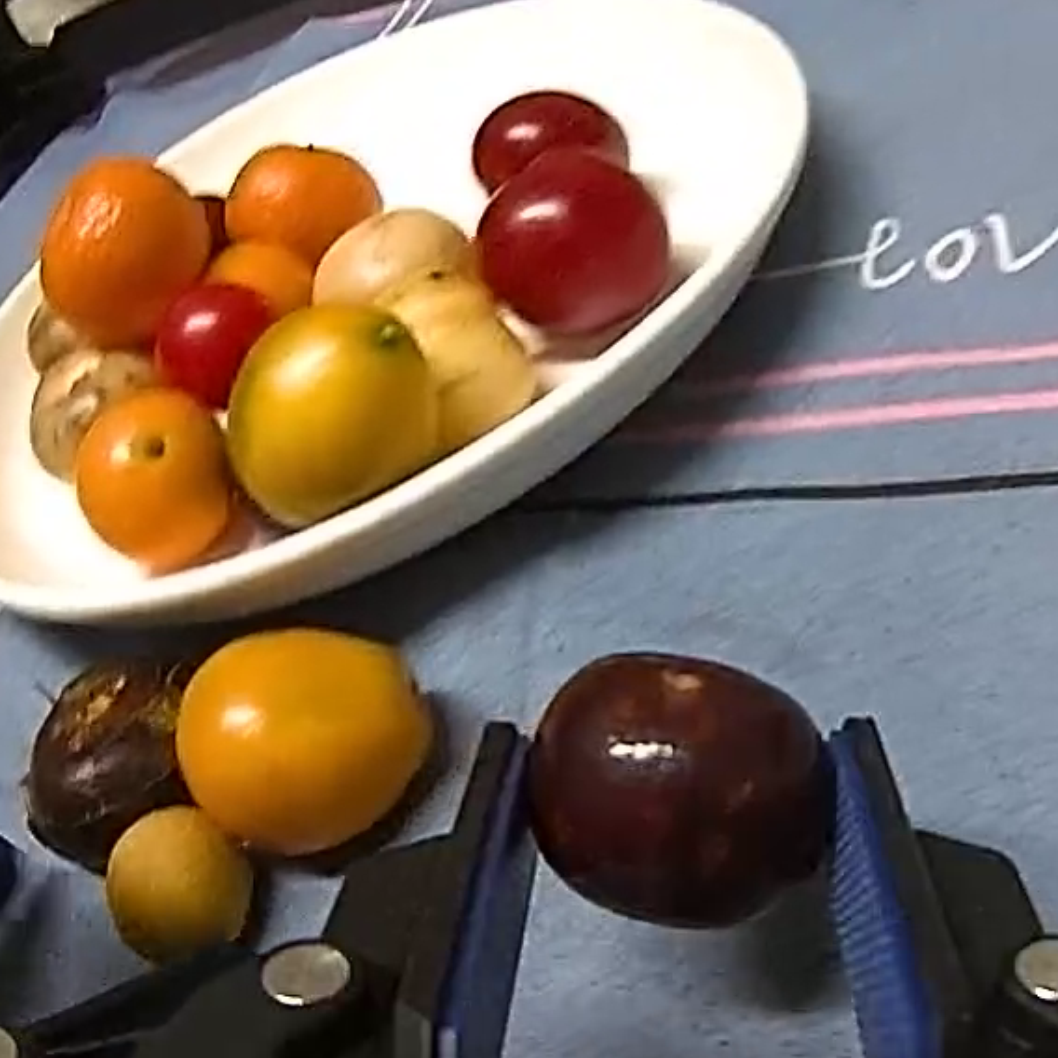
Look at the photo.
Query: Which is the more faraway one, the small yellow fruit at [179, 885] or the white plate at [706, 95]?
A: the white plate B: the small yellow fruit
Result: A
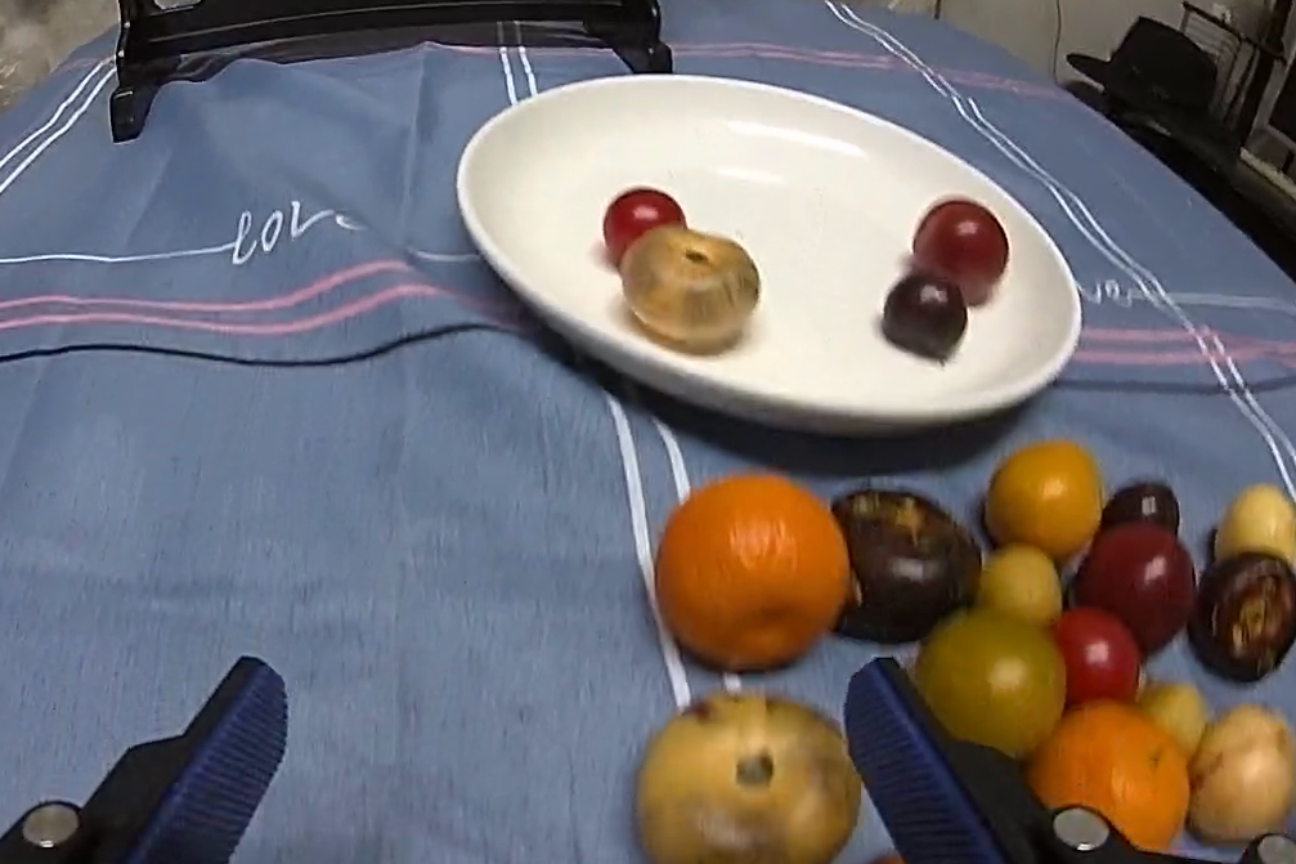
Query: Which is the more faraway one, the tan round fruit at [744, 791] or the white oval plate at [816, 187]?
A: the tan round fruit B: the white oval plate
Result: B
